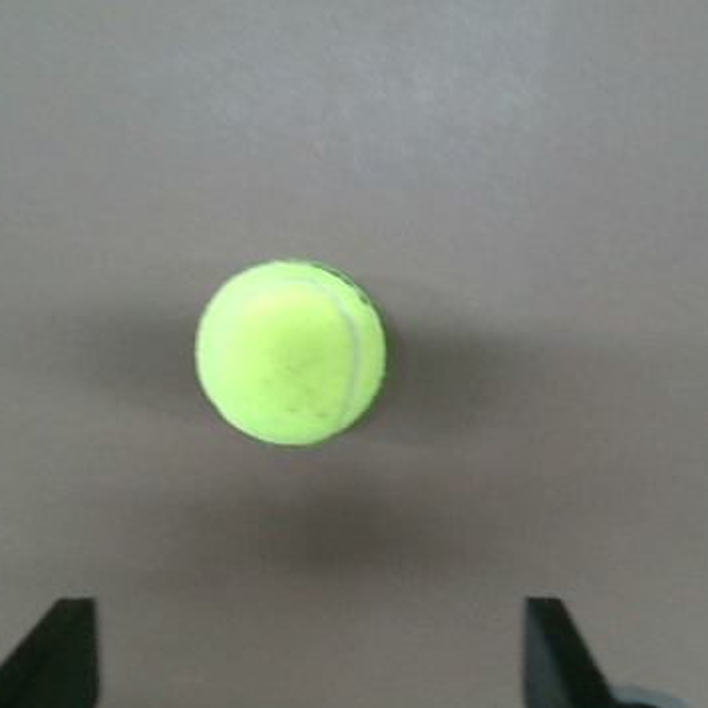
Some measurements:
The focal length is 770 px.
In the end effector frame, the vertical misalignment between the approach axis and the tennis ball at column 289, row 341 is 0.05 m up.
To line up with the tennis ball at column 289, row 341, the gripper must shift left.
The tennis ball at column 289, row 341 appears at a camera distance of 0.26 m.
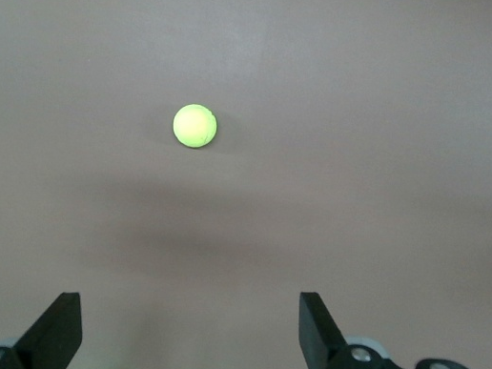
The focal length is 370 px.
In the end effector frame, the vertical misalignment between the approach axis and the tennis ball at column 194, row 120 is 0.08 m up.
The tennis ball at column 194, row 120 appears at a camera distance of 0.55 m.
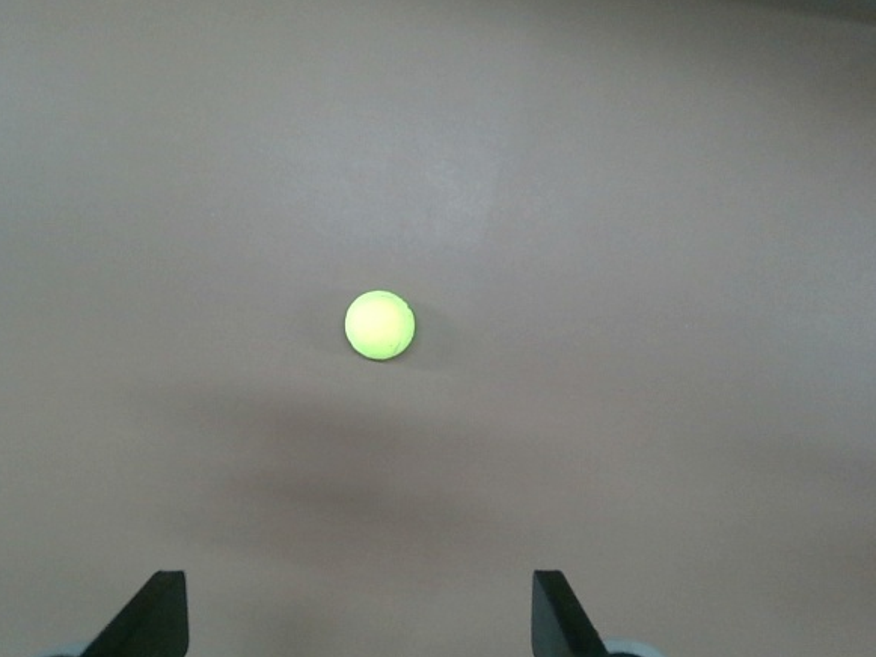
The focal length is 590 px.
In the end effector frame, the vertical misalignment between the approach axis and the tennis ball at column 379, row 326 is 0.06 m up.
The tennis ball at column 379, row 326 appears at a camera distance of 0.55 m.
